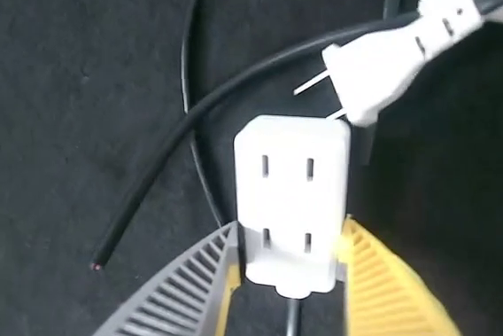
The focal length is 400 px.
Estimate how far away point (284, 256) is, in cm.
11.3
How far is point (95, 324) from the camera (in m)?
0.159
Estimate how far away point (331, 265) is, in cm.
11.1
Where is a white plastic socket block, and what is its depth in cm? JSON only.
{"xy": [290, 158], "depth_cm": 10.3}
